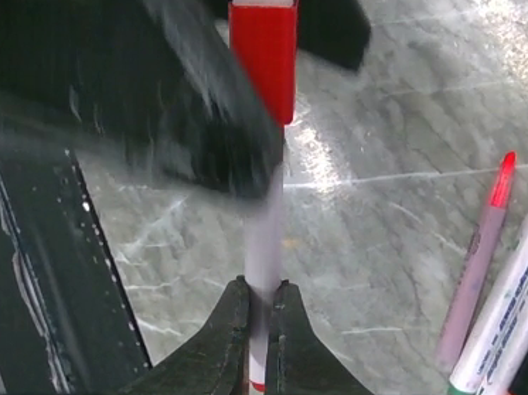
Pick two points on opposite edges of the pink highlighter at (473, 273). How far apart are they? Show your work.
Actual size ≈ 10.7 cm
Edge pixels: (441, 370), (514, 153)
Apparent size = √((514 - 441)² + (370 - 153)²) = 229 px
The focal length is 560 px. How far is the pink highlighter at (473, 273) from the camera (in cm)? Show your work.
Depth = focal length × actual size / apparent size = 560 × 10.7 / 229 = 26.2 cm
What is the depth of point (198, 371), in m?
0.087
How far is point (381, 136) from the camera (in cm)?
27.7
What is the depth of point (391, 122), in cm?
27.5
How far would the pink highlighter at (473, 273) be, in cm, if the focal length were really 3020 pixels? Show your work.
Depth = focal length × actual size / apparent size = 3020 × 10.7 / 229 = 141.1 cm
